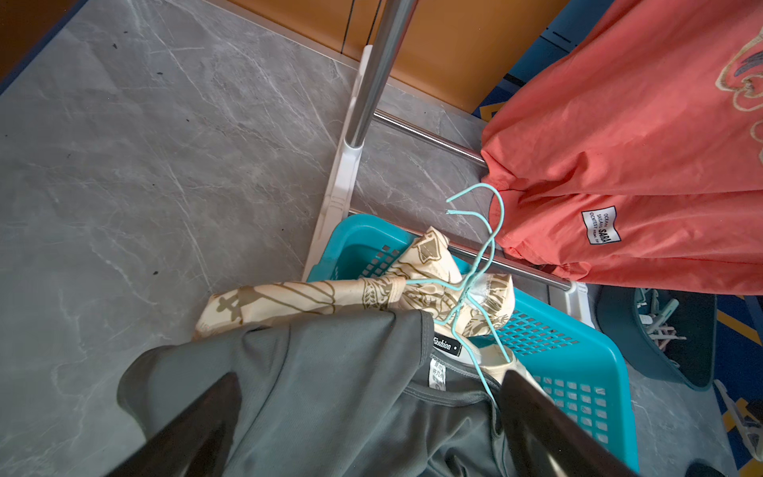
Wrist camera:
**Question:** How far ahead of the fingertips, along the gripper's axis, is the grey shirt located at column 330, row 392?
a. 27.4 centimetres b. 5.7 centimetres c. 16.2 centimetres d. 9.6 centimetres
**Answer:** b

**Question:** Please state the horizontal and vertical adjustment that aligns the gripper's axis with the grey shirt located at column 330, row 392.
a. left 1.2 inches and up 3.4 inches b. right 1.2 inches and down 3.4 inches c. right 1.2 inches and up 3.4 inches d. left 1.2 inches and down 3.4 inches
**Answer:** d

